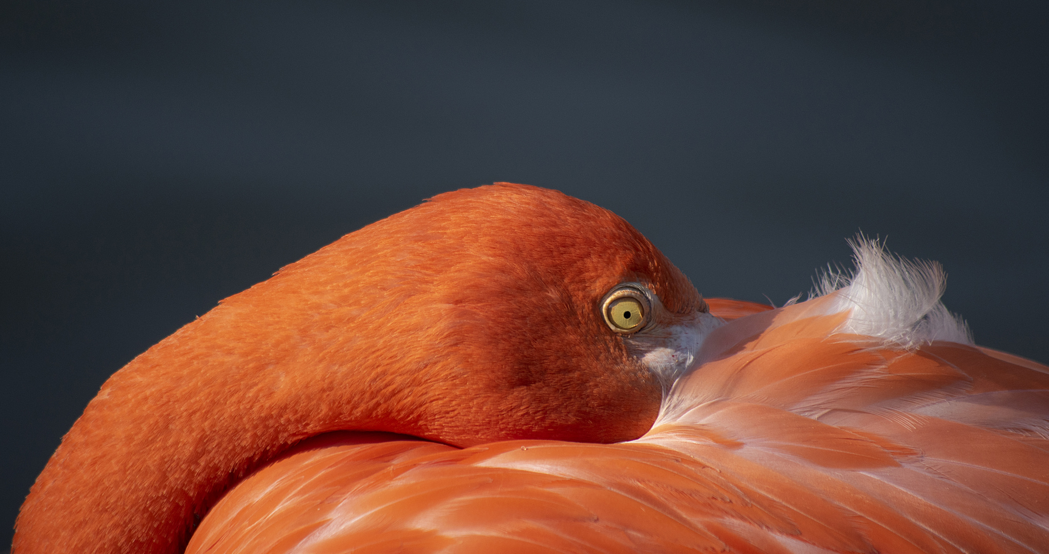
i need the depth for the white fluffy feather at (891,298)
Reply in plain English.
=> Looks like 211 millimetres.
